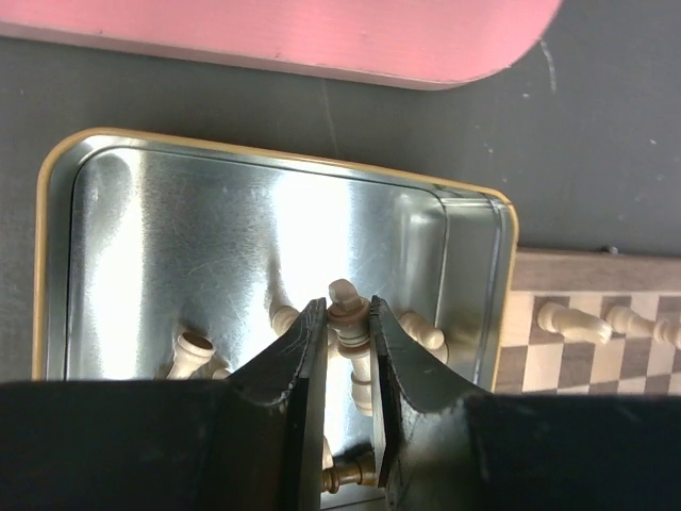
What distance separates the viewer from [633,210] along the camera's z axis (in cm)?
30.8

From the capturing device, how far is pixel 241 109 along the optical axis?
0.617 ft

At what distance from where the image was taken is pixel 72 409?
0.110ft

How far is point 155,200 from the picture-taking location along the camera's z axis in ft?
0.57

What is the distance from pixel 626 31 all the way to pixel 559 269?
17.6 cm

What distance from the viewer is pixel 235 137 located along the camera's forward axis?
0.19m

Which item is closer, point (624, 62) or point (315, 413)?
point (315, 413)

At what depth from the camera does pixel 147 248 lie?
0.18m

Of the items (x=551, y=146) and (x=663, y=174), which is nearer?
(x=551, y=146)

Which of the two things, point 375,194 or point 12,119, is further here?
point 375,194

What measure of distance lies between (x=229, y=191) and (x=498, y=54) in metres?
0.15

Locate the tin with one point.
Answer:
(266, 160)

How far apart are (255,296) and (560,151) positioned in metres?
0.21

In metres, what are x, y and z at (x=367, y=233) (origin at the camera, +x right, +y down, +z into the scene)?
(0.011, -0.012, 0.217)

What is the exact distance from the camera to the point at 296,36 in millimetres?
166

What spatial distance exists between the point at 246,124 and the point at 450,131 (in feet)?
0.38

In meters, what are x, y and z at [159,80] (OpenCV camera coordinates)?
(-0.079, -0.074, 0.173)

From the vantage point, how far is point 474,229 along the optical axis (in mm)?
213
